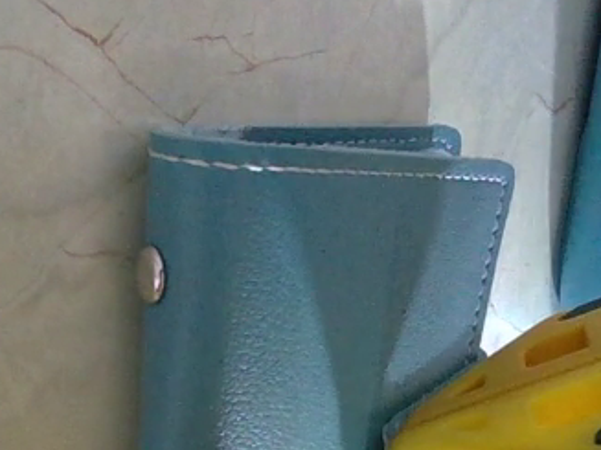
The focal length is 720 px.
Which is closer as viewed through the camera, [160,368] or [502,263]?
[160,368]

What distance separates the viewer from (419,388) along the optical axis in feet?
0.388

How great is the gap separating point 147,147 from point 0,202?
0.019 metres

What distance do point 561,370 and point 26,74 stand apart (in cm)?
8.0

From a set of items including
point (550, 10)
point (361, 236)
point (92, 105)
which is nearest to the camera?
point (92, 105)

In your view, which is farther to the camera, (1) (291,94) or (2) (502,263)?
(2) (502,263)

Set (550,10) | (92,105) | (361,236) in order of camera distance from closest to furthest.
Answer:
(92,105) < (361,236) < (550,10)

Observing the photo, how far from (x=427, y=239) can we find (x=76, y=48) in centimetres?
6.0

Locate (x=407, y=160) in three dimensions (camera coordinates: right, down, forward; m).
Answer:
(0.015, -0.009, 0.104)

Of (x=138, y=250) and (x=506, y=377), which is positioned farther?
(x=506, y=377)

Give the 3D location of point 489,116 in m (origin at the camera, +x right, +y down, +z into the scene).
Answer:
(0.040, -0.023, 0.160)

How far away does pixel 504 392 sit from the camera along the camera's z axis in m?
0.104

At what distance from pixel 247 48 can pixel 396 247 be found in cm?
3.5

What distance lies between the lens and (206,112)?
0.091 meters

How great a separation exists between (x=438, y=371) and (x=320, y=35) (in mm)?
58

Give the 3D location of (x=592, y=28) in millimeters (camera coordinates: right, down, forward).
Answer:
(78, -52, 204)

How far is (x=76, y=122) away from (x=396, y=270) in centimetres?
5.2

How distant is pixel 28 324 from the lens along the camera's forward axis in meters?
0.073

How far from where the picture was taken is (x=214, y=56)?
9.0cm

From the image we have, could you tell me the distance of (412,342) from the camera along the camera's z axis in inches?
4.50

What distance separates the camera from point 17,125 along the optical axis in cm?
7.0

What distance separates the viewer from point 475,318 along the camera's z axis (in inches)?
5.08

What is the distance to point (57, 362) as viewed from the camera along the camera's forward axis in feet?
0.253
